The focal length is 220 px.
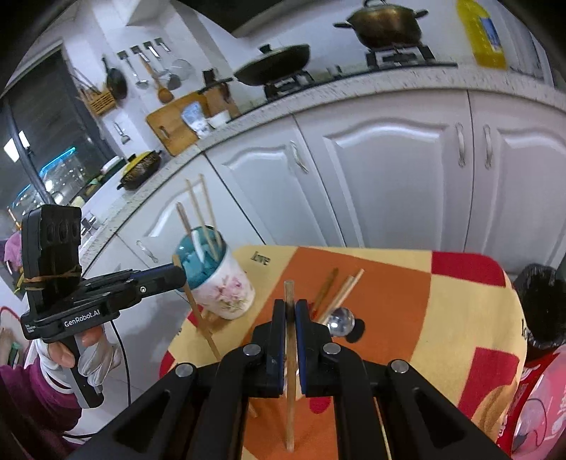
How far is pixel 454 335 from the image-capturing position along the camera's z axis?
198mm

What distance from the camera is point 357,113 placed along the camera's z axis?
0.419m

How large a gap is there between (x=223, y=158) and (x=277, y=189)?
250 mm

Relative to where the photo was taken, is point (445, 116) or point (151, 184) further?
point (151, 184)

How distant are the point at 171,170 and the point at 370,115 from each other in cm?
66.4

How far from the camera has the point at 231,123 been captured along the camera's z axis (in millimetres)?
592

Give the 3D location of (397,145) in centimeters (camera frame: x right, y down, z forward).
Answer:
(26.9, -25.3, 43.0)

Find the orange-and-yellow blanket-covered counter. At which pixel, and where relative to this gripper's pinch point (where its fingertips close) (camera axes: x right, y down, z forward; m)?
[460, 311], offset (0.233, 0.045, 0.084)

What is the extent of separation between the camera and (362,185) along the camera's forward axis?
0.579m

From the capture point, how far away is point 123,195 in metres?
0.963

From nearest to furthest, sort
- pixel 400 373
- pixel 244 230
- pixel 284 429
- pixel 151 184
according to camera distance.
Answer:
pixel 400 373, pixel 284 429, pixel 151 184, pixel 244 230

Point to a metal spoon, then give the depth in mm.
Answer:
(339, 320), 277 mm

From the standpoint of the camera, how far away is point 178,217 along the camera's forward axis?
74.7cm

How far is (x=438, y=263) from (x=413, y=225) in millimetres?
355

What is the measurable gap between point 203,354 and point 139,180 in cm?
93.5

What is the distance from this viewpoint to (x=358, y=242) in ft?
2.556

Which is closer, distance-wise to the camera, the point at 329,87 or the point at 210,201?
the point at 329,87

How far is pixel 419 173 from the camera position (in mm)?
452

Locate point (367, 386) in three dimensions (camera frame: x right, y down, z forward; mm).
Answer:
(27, 45, 58)
